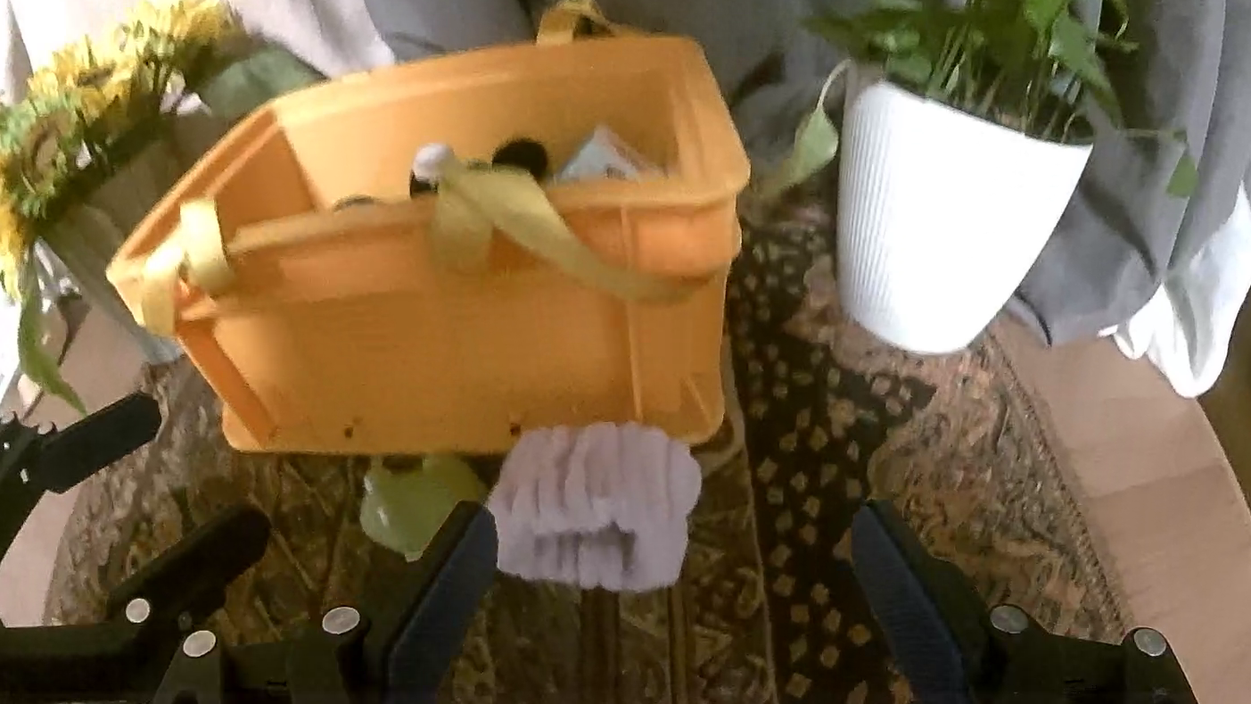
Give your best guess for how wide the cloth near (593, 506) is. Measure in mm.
74
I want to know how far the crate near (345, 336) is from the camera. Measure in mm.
204
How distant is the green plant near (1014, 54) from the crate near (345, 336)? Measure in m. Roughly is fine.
0.32
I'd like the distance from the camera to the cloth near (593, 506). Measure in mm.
187
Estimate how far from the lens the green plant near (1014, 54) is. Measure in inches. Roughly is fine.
7
